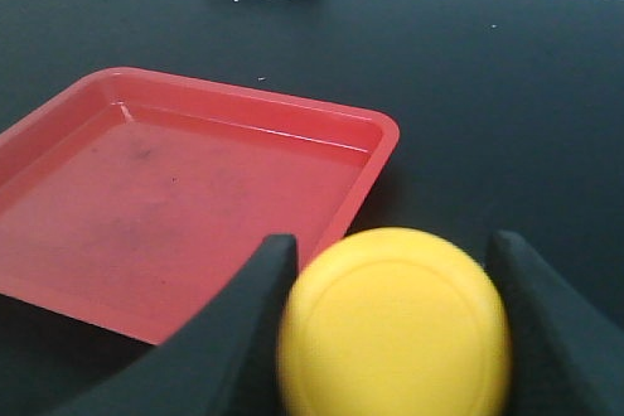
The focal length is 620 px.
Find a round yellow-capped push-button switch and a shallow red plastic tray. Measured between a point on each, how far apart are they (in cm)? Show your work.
Round yellow-capped push-button switch: pixel (393, 347), depth ≈ 8.4 cm
Shallow red plastic tray: pixel (138, 188), depth ≈ 52.5 cm
Difference across the image ≈ 21.3 cm
Depth difference = 52.5 - 8.4 = 44.1 cm
Straight-line distance = √(difference across the image² + depth difference²) = √(21.3² + 44.1²) = 49.0 cm
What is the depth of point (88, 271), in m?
0.451
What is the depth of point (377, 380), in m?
0.071
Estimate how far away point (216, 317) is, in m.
0.089
